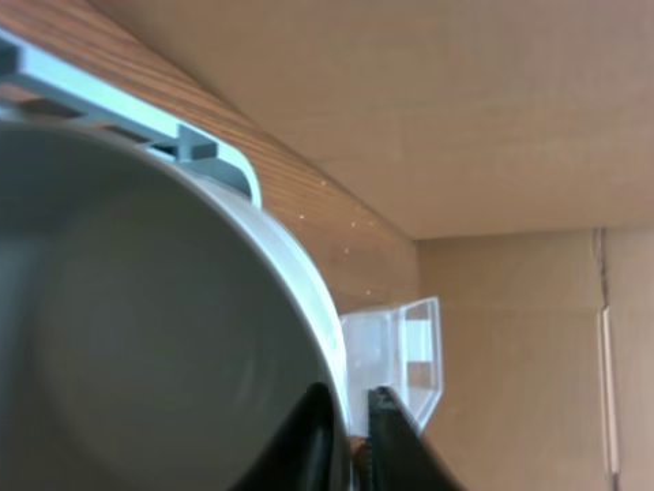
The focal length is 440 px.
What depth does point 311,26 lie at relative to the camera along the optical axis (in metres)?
0.30

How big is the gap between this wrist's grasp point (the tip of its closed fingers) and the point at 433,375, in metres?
0.80

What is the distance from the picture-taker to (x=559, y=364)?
3.445ft

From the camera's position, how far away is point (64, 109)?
161 millimetres

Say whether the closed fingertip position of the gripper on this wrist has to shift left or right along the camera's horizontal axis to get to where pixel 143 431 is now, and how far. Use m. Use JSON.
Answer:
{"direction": "left", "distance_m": 0.067}

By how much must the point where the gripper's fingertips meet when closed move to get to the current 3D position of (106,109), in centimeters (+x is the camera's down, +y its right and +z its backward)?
(-8.3, -8.5, -7.0)

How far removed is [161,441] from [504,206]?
775mm

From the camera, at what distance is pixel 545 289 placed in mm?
1076

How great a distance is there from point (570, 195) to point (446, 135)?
0.38 metres

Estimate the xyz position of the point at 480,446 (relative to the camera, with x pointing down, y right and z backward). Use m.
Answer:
(0.519, 0.395, -1.115)

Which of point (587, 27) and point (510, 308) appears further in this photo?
point (510, 308)

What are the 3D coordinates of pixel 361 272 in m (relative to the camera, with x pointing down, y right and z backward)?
(0.045, 0.059, -0.745)

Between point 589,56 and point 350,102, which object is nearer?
point 589,56

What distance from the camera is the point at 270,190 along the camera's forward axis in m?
0.48

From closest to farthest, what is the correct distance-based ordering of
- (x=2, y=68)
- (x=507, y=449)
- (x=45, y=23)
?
(x=2, y=68) < (x=45, y=23) < (x=507, y=449)

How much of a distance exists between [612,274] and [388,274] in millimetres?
563

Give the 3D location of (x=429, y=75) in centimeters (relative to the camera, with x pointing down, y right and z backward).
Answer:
(-13.6, 8.2, -35.0)

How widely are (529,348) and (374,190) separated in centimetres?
67.4

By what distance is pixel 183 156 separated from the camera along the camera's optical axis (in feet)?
0.73

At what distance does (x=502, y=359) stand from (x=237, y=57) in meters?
1.03

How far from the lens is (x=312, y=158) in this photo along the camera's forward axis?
0.56m

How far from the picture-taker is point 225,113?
41.1 centimetres

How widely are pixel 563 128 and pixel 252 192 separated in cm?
36.1

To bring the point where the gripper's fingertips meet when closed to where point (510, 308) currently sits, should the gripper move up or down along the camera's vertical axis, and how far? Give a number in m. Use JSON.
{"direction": "down", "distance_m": 0.129}

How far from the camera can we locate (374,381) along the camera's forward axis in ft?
1.93

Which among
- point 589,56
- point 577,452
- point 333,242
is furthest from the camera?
point 577,452

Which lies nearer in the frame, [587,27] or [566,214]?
[587,27]
